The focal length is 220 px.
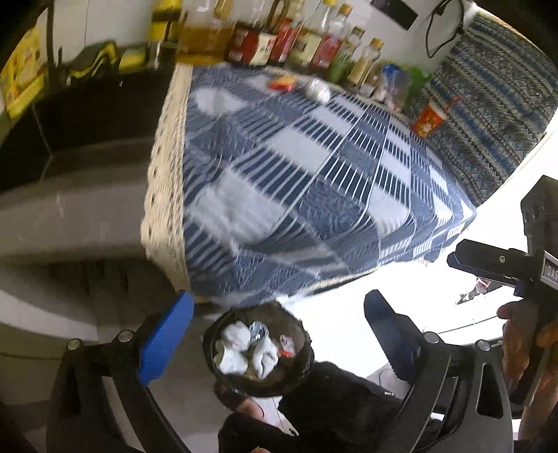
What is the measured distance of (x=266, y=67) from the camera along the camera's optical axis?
0.41 metres

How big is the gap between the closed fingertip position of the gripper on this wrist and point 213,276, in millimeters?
107

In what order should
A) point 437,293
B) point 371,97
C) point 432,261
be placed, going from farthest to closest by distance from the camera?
point 437,293, point 432,261, point 371,97

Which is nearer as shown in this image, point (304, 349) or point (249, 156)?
point (249, 156)

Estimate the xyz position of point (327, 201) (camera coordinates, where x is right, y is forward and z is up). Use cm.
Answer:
(5.3, 23.5, 3.4)

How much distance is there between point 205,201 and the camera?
178 mm

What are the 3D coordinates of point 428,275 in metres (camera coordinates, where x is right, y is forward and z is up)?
(1.291, 1.521, -0.368)

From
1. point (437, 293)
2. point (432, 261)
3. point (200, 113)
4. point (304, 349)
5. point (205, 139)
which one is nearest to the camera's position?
point (205, 139)

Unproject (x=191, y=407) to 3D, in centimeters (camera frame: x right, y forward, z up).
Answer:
(-39.4, 65.8, -77.5)

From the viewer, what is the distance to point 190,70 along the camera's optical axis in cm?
30.3

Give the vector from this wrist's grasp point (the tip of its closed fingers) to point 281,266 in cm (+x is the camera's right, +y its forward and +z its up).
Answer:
(0.3, 19.8, -1.7)

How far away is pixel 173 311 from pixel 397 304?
1.54m

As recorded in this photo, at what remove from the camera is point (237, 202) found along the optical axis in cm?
19.1

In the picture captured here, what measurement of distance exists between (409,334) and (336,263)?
1.048ft

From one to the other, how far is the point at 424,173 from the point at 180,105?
1.677ft

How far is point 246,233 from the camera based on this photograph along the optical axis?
18.9 centimetres

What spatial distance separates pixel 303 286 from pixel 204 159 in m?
0.36

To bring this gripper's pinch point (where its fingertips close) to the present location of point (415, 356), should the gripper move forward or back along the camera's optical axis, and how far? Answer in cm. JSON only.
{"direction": "back", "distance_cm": 7.1}

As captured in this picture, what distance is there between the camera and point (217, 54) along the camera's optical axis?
332mm

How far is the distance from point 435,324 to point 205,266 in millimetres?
1891

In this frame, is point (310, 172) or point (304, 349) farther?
point (304, 349)

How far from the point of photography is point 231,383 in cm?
37.6

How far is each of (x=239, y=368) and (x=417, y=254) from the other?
26.06 inches

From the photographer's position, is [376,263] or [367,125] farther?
[376,263]

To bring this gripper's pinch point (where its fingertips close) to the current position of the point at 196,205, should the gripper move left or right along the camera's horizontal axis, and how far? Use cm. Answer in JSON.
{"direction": "left", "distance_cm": 7.2}

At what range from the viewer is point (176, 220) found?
0.544ft

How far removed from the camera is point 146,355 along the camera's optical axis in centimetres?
5.9
